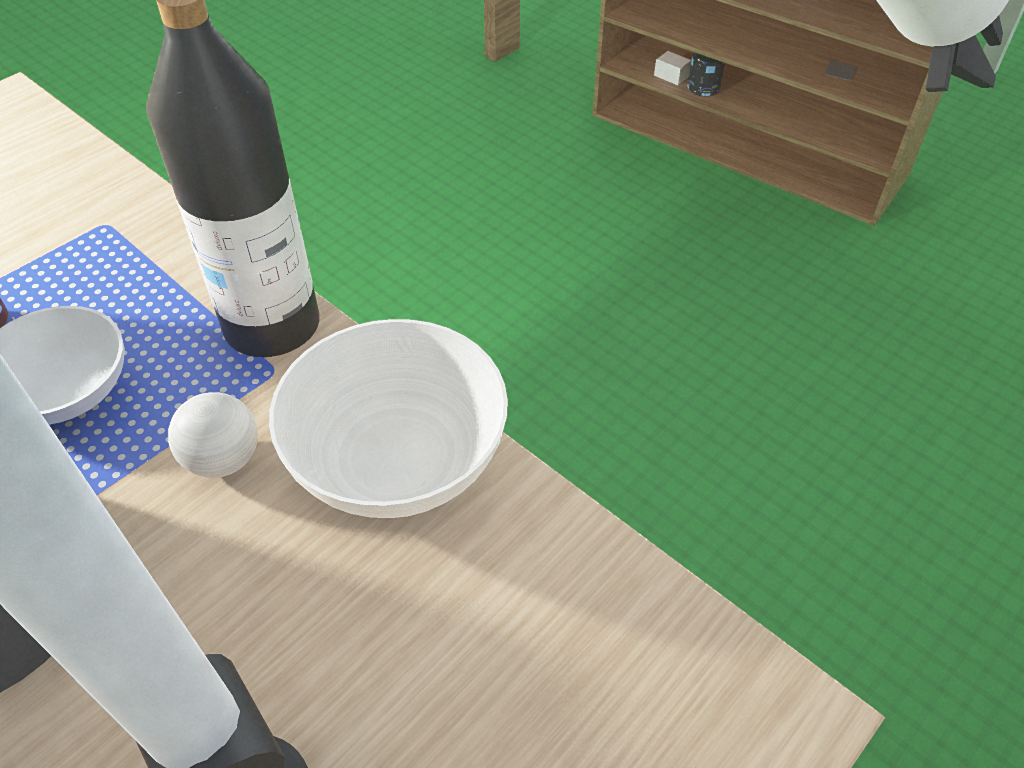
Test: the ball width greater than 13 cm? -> no
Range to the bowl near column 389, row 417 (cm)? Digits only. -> 78.2
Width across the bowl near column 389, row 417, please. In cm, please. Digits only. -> 17.8
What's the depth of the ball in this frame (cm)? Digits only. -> 70.2
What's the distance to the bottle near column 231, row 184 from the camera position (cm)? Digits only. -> 68.8
